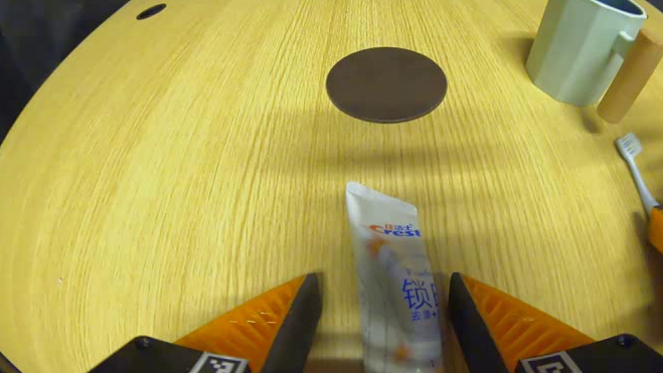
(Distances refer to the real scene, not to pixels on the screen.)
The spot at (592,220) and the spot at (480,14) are 255 millimetres apart.
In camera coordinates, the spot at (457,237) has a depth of 143 millimetres.
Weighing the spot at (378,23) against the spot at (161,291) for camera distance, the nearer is the spot at (161,291).
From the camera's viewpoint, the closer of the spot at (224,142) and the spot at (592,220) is the spot at (592,220).
